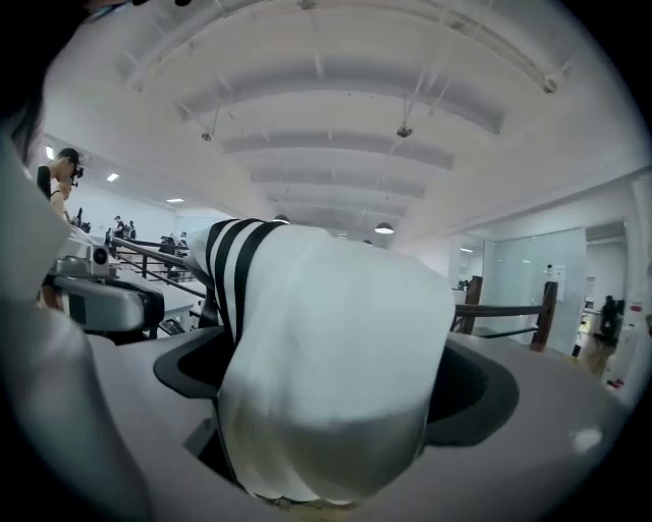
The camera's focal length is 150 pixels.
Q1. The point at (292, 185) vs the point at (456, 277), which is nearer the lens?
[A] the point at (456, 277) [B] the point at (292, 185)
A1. A

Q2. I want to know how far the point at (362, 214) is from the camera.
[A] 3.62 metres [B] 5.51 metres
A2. B

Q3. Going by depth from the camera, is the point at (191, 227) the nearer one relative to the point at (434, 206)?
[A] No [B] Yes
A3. A

